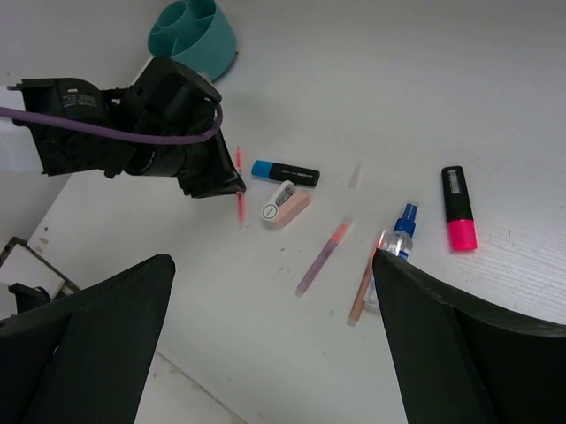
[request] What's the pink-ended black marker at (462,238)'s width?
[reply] Looks like 2.6 cm.
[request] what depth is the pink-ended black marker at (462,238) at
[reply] 38.4 cm, roughly.
